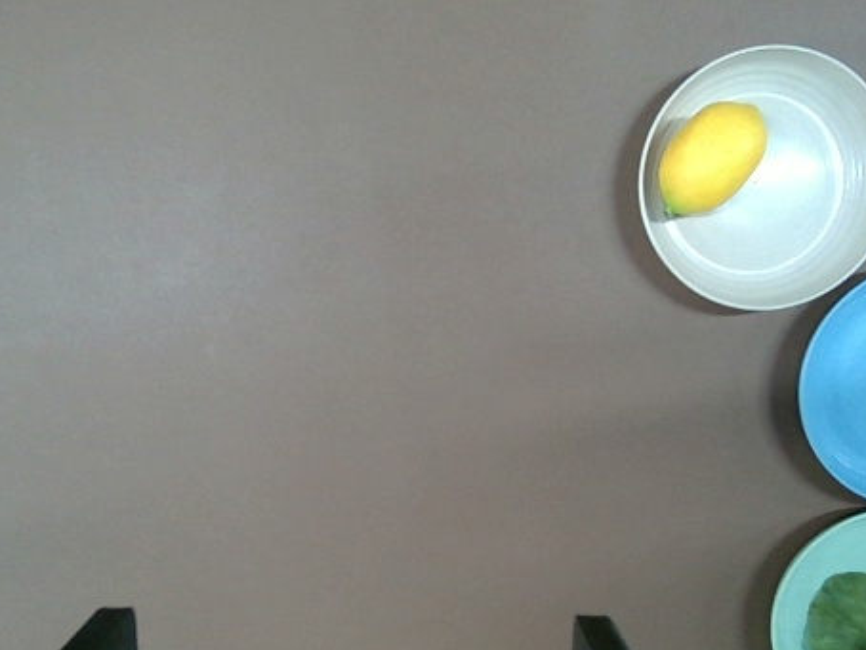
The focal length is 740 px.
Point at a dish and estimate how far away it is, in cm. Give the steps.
Location: (788, 239)
Endpoints: (768, 46), (768, 307)
Size in the image = 307 - 46 = 261 px
Actual size ≈ 19.7 cm
Depth = focal length × actual size / size in the image = 740 × 19.7 / 261 = 55.9 cm
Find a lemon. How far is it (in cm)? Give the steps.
Location: (716, 149)
Endpoints: (666, 202), (758, 111)
Size in the image = √((758 - 666)² + (202 - 111)²) = 129 px
Actual size ≈ 8.8 cm
Depth = focal length × actual size / size in the image = 740 × 8.8 / 129 = 50.5 cm
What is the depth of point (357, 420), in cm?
61.1
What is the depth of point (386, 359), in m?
0.604
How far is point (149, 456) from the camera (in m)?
0.618
